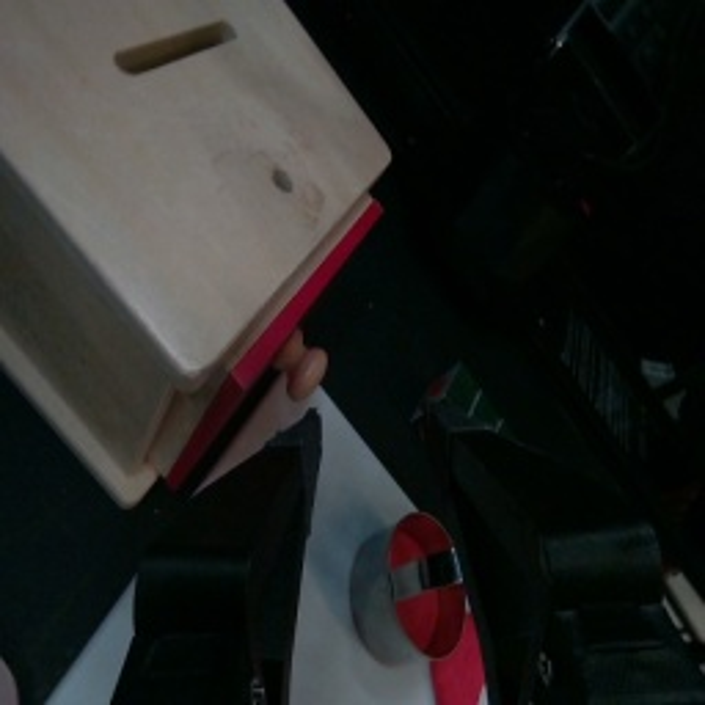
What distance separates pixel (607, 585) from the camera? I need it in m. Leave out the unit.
0.070

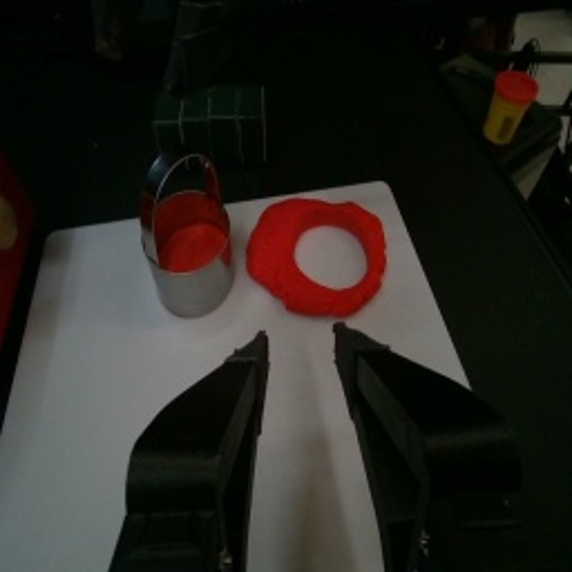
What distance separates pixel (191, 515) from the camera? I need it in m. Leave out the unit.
0.070

